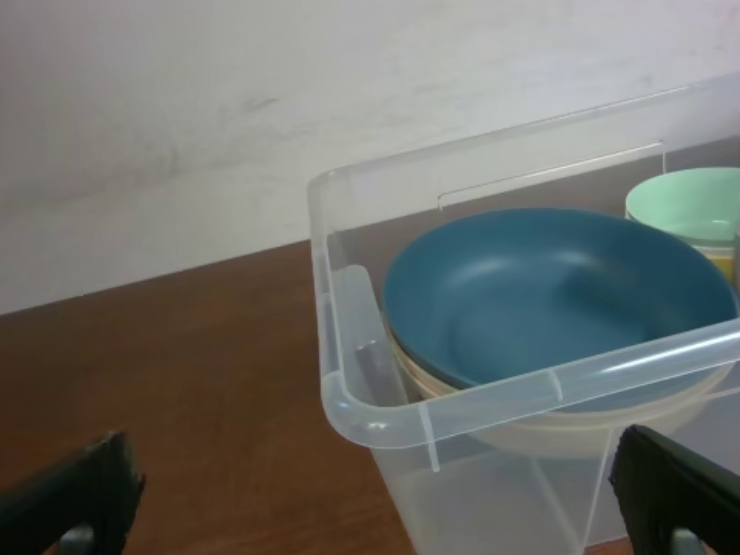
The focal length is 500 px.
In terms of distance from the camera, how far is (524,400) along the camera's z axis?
0.15 m

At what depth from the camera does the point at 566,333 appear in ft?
1.10

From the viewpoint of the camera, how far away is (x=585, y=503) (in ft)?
0.70

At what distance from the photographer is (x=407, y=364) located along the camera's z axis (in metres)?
0.28

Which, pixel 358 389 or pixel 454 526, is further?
pixel 454 526

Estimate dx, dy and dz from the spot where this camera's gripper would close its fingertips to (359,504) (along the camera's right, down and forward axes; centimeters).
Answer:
(-0.7, 9.5, 18.8)

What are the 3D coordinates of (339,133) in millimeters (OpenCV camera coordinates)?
(-34, -164, 573)

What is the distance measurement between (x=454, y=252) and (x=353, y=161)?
10.14 inches

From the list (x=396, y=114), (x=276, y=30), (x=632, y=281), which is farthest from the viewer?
(x=396, y=114)

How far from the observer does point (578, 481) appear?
20.5 centimetres

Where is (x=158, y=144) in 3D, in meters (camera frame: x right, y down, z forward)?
(-0.234, -0.147, 0.557)

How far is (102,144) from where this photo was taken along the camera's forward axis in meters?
0.55

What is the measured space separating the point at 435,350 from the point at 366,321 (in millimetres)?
76

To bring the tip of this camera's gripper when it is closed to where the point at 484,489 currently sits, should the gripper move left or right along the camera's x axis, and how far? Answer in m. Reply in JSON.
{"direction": "right", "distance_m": 0.046}

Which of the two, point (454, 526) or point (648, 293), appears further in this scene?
point (648, 293)

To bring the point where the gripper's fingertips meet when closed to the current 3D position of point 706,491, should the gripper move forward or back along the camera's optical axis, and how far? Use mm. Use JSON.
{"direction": "back", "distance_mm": 27}

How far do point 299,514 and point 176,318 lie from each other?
29.8 centimetres

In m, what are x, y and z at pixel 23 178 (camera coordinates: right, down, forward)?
(-0.382, -0.110, 0.556)

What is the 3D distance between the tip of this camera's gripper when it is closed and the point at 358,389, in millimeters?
88

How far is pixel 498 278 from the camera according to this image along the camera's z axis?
37.9 centimetres

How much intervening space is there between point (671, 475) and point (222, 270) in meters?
0.57

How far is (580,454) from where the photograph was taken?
19.3 cm

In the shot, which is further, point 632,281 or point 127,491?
point 632,281

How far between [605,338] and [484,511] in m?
0.16

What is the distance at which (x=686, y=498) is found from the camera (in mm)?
73

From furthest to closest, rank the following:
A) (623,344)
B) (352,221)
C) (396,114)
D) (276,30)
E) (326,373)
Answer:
(396,114)
(276,30)
(352,221)
(623,344)
(326,373)

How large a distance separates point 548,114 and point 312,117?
0.28 metres
